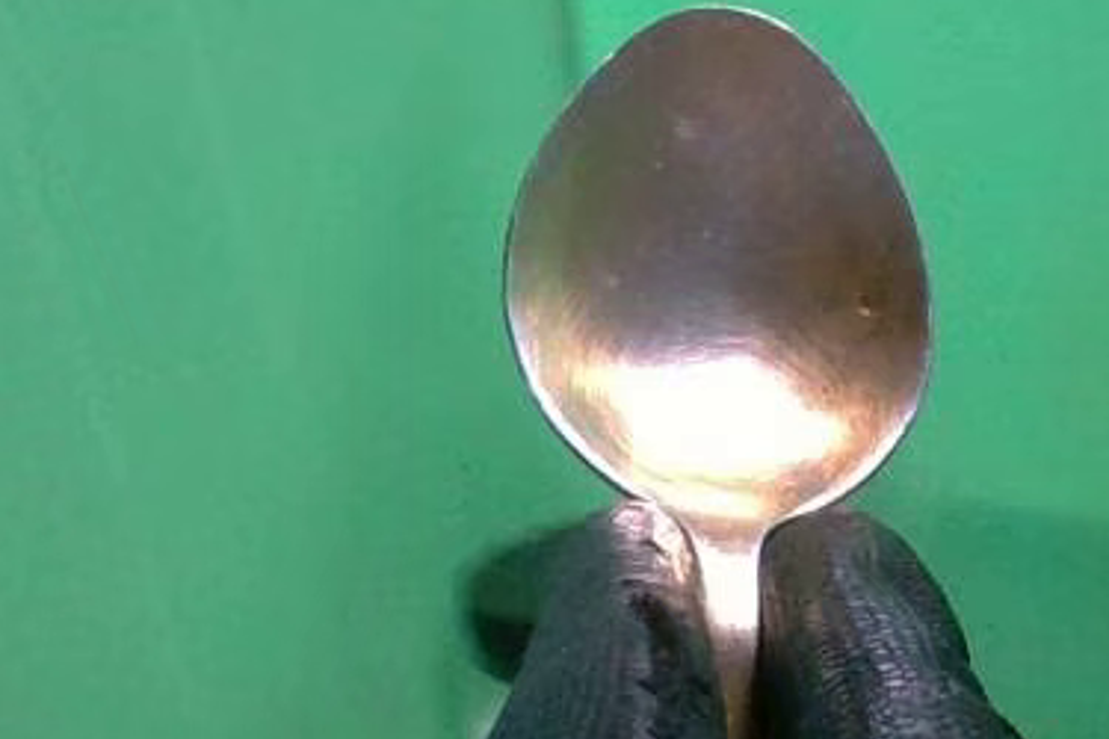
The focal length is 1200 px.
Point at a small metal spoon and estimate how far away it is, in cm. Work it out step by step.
Position in the image: (714, 261)
Edges: (590, 458), (923, 278)
Apparent size = √((923 - 590)² + (458 - 278)²) = 379 px
Real size ≈ 3.7 cm
Depth = focal length · real size / apparent size = 1200 · 3.7 / 379 = 11.7 cm
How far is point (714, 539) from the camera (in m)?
0.105
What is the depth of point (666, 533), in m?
0.094
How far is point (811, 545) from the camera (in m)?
0.092
